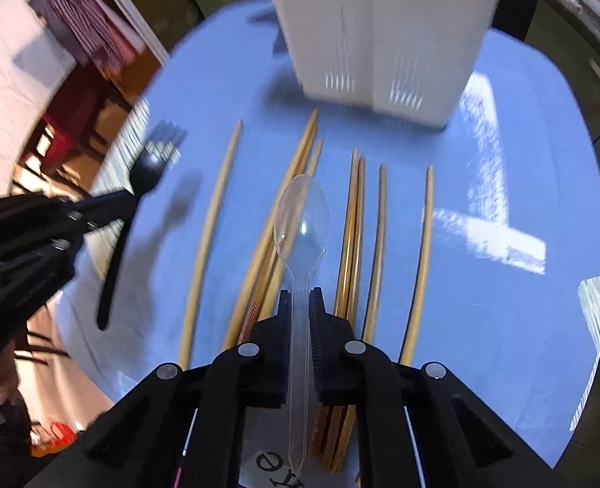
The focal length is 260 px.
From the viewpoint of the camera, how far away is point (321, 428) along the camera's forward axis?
128 millimetres

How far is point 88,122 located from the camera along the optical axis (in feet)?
2.73

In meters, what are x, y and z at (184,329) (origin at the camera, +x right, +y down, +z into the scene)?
(-0.085, 0.064, 0.172)

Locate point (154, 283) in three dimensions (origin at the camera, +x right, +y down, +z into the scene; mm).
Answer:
(-118, 33, 187)

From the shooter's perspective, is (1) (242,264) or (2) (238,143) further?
(2) (238,143)

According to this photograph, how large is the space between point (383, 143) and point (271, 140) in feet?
0.29

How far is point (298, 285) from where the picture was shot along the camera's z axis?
0.452 ft

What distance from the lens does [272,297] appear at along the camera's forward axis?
0.554 ft

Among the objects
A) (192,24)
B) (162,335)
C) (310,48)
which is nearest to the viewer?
(310,48)

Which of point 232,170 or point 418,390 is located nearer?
point 418,390

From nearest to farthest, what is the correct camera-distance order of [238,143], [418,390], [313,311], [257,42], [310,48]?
[418,390] < [313,311] < [310,48] < [238,143] < [257,42]

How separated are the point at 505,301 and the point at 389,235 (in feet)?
0.33

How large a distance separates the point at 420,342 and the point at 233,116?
0.777ft

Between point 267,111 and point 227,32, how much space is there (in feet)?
0.67

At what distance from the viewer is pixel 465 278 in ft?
0.48

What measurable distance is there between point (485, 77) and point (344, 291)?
0.867 ft

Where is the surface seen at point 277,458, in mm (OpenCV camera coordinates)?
(-15, 149, 135)

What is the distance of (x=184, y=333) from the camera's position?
17.1 cm

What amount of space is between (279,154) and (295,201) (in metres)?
0.07

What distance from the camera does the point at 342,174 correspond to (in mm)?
180

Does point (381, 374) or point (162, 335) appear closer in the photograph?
point (381, 374)

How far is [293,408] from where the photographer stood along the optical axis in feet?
0.44

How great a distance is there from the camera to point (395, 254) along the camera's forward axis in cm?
16.0
